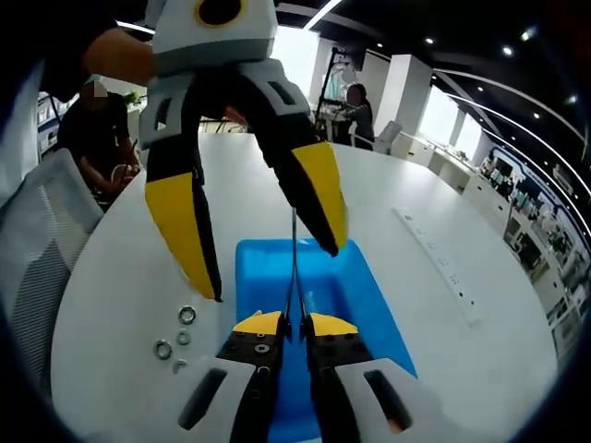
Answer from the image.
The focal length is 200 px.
- Checking: how far is the surface at (x=189, y=284) from my camera right now? I need it in m. Round it. Reply in plain English.
- I'd estimate 0.18 m.
- Checking: how far is the surface at (x=282, y=208) from my camera right now? I need it in m. Round it. Reply in plain English.
- I'd estimate 0.32 m.
- Checking: how far is the surface at (x=403, y=80) from my camera right now? I need it in m. Round it. Reply in plain English.
- I'd estimate 2.57 m.
- Checking: how far is the surface at (x=391, y=220) from my camera right now? I need it in m. Round it. Reply in plain English.
- I'd estimate 0.35 m.
- Checking: how far is the surface at (x=250, y=79) from my camera right now? I need it in m. Round it. Reply in plain English.
- I'd estimate 0.08 m.
- Checking: how far is the surface at (x=170, y=273) from my camera right now? I need it in m. Round it. Reply in plain English.
- I'd estimate 0.18 m.
